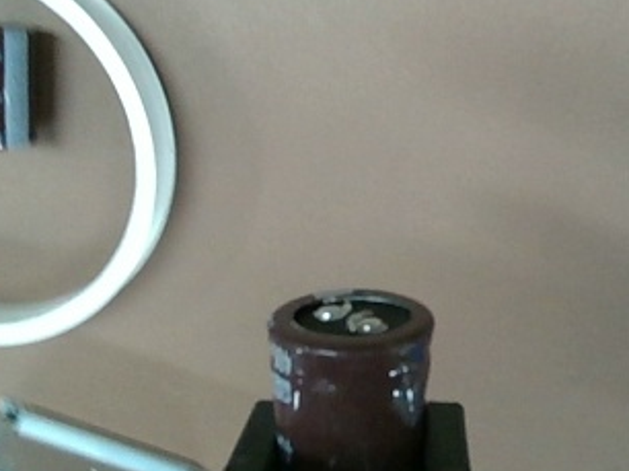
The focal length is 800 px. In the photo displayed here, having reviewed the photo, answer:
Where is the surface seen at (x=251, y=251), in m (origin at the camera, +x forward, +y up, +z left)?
(0.344, -0.006, 0.026)

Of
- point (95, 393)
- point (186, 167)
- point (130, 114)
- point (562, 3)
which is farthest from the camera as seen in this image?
point (95, 393)

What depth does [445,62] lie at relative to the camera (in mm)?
304

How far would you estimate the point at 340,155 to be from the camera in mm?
324

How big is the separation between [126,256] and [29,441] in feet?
0.34

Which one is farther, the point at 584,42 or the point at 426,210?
the point at 426,210

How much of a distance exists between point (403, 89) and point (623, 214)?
102 millimetres

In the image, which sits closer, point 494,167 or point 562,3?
point 562,3

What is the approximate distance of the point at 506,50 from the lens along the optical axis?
0.30 metres

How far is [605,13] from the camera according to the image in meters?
0.29

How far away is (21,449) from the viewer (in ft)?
1.22

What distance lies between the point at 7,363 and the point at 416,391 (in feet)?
0.96

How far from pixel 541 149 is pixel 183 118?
0.478 feet

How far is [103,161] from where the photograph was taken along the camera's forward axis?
0.34 metres

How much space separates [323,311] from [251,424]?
0.03m

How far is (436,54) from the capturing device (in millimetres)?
304

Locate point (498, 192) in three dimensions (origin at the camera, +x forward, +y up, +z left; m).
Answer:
(0.316, 0.018, -0.074)

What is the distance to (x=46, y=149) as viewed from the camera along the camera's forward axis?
34.7 centimetres

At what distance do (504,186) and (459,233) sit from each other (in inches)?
1.07

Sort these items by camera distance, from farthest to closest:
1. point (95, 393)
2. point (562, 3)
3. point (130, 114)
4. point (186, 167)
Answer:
point (95, 393) → point (186, 167) → point (130, 114) → point (562, 3)

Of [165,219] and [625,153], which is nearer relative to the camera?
[625,153]

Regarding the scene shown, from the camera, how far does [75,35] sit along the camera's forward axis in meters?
0.33

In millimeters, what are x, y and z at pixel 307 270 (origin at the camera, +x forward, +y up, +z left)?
(342, -14, 2)
